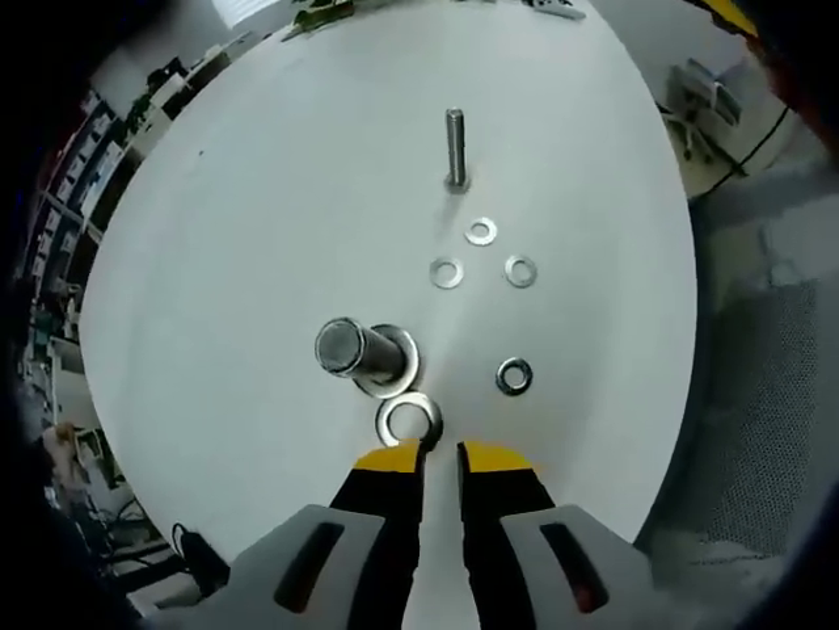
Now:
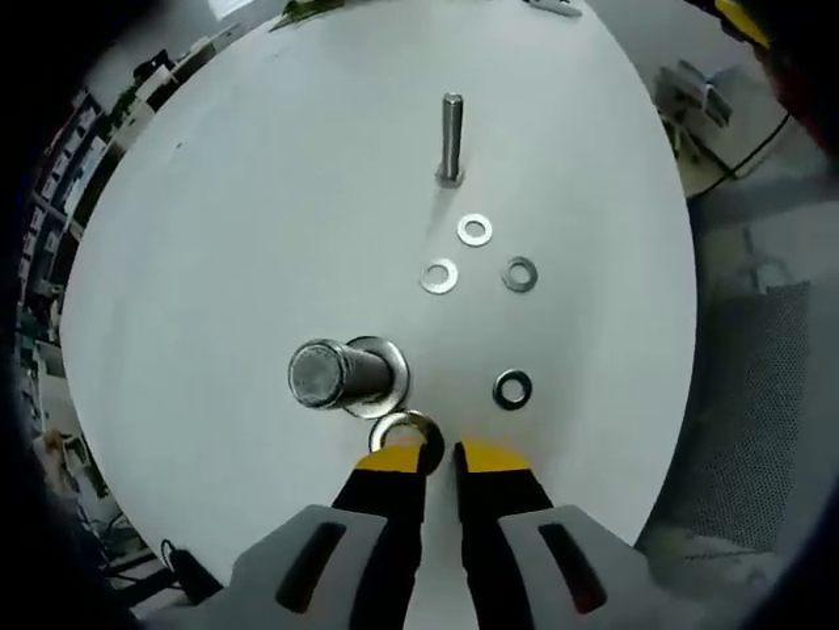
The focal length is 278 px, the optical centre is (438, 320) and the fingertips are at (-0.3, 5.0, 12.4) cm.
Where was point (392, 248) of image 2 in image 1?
[405, 249]
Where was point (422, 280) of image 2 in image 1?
[431, 276]
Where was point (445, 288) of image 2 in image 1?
[452, 283]
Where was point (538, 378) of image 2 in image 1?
[537, 367]
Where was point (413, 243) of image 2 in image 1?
[422, 243]
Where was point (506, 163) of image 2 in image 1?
[509, 169]
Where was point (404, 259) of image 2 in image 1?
[413, 257]
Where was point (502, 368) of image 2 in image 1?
[505, 356]
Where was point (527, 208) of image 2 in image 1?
[529, 210]
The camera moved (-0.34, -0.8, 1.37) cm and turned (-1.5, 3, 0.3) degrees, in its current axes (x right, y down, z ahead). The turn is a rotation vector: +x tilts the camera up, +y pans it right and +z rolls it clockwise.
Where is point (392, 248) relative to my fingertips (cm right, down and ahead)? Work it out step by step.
Match in image 1: (405, 249)
Lens distortion: small
Without the rotation = (405, 249) rotated by (1.5, -3, -0.3) degrees = (389, 241)
Disparity in y = 241 - 248 = -7 px, too small to triangulate
Estimated depth ≈ 14.4 cm
Right of the camera = (x - centre x) × depth / focal length = (392 - 438) × 14.4 / 278 = -2.4 cm
Down from the camera = (y - centre y) × depth / focal length = (248 - 320) × 14.4 / 278 = -3.7 cm
From the fingertips = (right, down, depth) - fingertips = (-2.4, -3.7, 14.4) - (-0.3, 5.0, 12.4) = (-2.1, -8.7, 2.0) cm
If I closed now, would that point be between the fingertips? no
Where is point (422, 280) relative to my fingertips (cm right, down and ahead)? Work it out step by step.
Match in image 1: (431, 276)
Lens distortion: too large to triangulate
Estimated depth ≈ 14.0 cm
Right of the camera = (x - centre x) × depth / focal length = (422 - 438) × 14.0 / 278 = -0.8 cm
Down from the camera = (y - centre y) × depth / focal length = (280 - 320) × 14.0 / 278 = -2.0 cm
From the fingertips = (right, down, depth) - fingertips = (-0.8, -2.0, 14.0) - (-0.3, 5.0, 12.4) = (-0.5, -7.0, 1.6) cm
If I closed now, would that point be between the fingertips? no
